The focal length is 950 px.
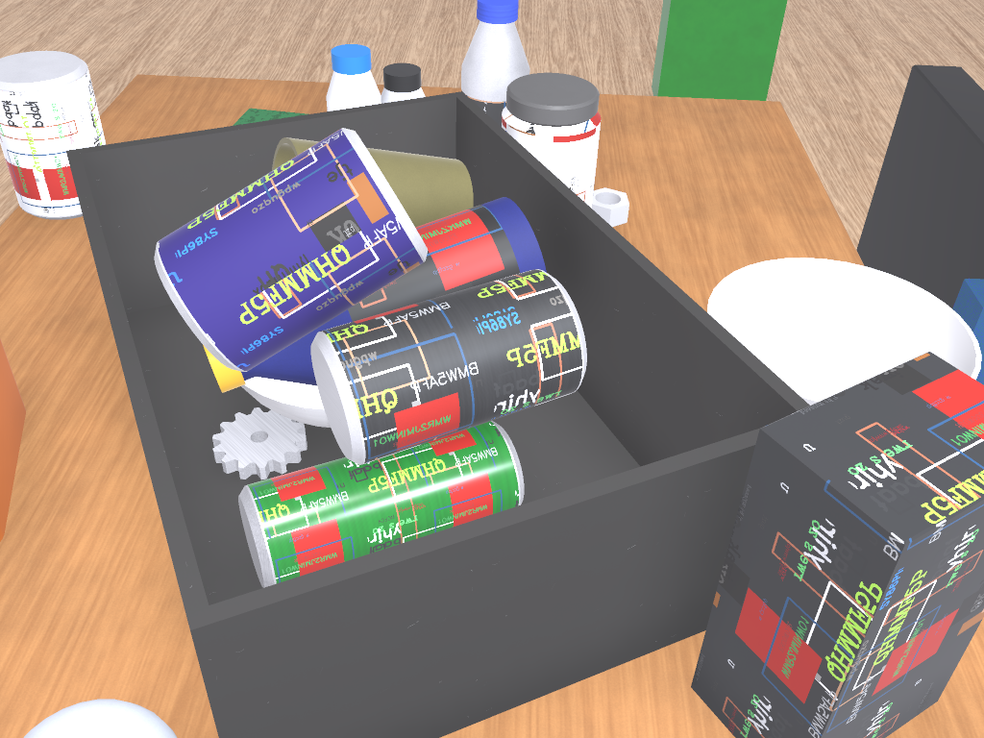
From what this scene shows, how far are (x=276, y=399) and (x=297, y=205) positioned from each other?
127mm

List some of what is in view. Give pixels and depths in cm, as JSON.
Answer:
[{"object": "can", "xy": [448, 363], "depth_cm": 43.4}]

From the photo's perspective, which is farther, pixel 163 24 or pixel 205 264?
pixel 163 24

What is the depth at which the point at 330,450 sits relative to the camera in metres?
0.544

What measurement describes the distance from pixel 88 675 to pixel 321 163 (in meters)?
0.252

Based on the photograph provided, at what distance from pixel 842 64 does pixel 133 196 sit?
10.144 ft

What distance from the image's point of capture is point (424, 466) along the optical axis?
0.461 metres

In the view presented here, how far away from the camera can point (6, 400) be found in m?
0.529

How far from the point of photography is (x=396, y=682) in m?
0.371

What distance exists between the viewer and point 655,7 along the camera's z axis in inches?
143.19

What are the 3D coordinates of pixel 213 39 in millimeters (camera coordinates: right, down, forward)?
(-940, -1112, 3219)

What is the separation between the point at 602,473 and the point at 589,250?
0.411 feet

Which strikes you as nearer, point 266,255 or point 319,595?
point 319,595

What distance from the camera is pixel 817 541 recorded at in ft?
1.074

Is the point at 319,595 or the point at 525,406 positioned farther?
the point at 525,406

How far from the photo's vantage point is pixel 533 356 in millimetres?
449

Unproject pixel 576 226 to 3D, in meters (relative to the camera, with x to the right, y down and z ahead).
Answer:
(0.048, -0.081, 0.541)

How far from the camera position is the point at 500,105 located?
2.327ft
